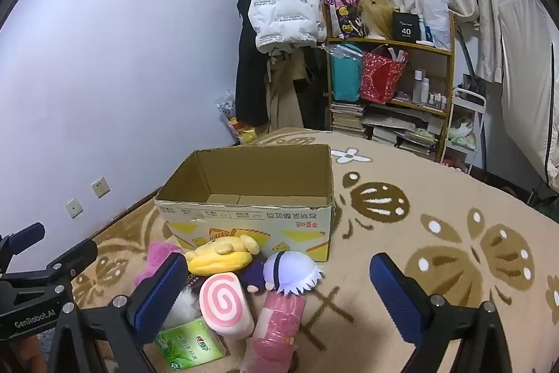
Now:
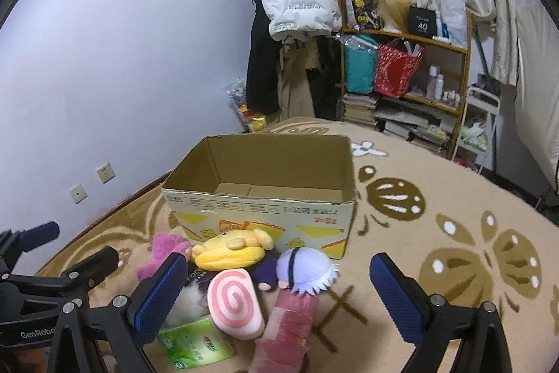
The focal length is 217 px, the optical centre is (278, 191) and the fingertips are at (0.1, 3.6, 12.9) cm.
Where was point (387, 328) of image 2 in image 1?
[373, 327]
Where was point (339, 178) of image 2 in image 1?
[322, 185]
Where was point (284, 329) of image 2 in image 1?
[272, 328]
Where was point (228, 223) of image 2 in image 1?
[217, 230]
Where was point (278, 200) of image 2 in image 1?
[261, 207]
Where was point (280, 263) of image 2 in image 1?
[266, 267]
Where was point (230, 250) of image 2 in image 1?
[219, 255]
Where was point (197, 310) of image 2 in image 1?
[191, 312]
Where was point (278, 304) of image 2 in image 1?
[267, 305]
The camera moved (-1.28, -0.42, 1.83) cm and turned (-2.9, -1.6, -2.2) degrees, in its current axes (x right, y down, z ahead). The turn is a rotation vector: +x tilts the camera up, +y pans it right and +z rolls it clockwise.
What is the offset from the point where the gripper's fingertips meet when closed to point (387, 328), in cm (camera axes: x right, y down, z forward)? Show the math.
In image 1: (373, 327)
Lens distortion: too large to triangulate
Estimated depth ≈ 19.5 cm
Right of the camera ≈ 12.8 cm
Down from the camera ≈ 16.2 cm
Offset = (right, down, depth) - fingertips = (12.8, 16.2, 19.5) - (0.1, 3.6, 12.9) = (12.7, 12.6, 6.6) cm
Would closing now pinch that exact spot? no
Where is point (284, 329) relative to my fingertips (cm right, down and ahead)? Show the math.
In image 1: (272, 328)
Lens distortion: large, but it has little effect on this depth
Without the rotation = (272, 328) rotated by (2.9, 1.6, 2.2) degrees = (273, 313)
Parallax in y = 313 - 329 = -16 px
Pixels from centre = 313 - 191 = 122 px
Depth = (focal length * move down - pixels from centre * move ahead) / parallax = (217 * (-0.42) - 122 * 1.83) / (-16) = (-91.14 - 223.26) / (-16) = -314.4 / (-16) = 19.6 cm
Right of the camera ≈ 0.6 cm
Down from the camera ≈ 14.5 cm
Offset = (right, down, depth) - fingertips = (0.6, 14.5, 19.6) - (0.1, 3.6, 12.9) = (0.5, 10.9, 6.7) cm
Would closing now pinch that exact spot? no
